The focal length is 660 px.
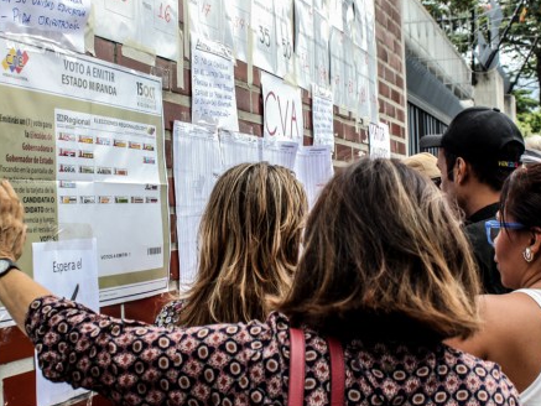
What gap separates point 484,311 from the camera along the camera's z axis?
1861 mm

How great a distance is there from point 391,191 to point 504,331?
0.74 m

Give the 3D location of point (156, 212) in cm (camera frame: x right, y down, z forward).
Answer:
(-34, 3, 198)

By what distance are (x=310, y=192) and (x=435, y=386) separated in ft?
6.44

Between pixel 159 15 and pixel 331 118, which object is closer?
pixel 159 15

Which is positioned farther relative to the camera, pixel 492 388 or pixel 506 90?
pixel 506 90

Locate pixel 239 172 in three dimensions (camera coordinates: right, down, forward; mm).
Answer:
(-89, -87, 1903)

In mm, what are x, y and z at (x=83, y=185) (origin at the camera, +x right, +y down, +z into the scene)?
(-479, -46, 1694)

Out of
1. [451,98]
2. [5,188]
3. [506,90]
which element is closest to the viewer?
[5,188]

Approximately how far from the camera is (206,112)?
2257mm

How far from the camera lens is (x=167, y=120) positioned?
2.06 metres

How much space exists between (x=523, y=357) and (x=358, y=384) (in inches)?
32.8

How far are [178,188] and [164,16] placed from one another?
54 cm

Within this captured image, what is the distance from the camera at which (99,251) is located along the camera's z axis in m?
1.74

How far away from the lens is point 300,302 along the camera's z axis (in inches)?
51.1

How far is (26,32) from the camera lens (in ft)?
5.08

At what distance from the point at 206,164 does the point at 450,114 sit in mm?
6665

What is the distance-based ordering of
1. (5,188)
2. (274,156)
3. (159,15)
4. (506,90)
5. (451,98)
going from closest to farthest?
1. (5,188)
2. (159,15)
3. (274,156)
4. (451,98)
5. (506,90)

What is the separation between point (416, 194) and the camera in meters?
1.36

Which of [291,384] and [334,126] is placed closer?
[291,384]

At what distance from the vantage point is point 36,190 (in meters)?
1.55

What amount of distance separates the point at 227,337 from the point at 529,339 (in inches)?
39.4

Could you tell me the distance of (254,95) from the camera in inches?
103
